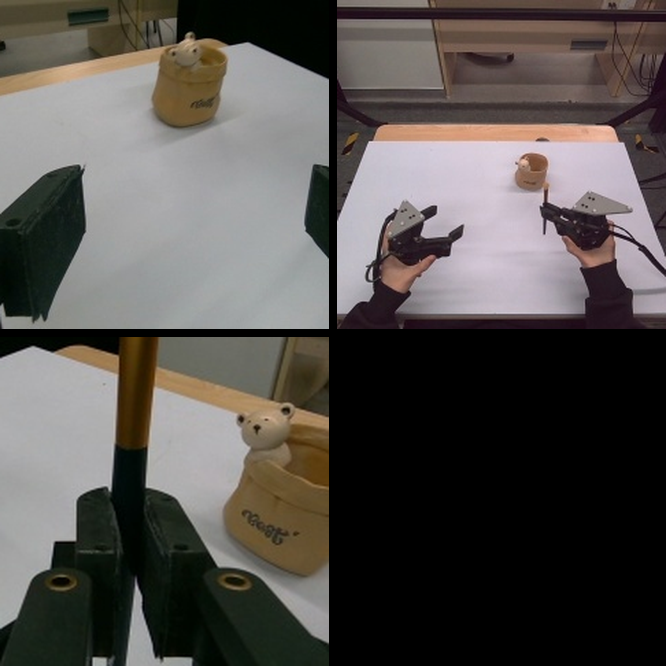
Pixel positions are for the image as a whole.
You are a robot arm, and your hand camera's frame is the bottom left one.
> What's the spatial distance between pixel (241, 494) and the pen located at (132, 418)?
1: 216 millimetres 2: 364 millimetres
1
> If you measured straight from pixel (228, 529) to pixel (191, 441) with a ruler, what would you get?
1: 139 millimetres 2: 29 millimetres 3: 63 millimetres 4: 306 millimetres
1
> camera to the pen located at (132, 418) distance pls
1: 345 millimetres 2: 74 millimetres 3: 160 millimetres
2
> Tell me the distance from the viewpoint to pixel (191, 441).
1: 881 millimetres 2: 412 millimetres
2
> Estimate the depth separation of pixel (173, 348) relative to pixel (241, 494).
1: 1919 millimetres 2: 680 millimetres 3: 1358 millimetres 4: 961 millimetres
3
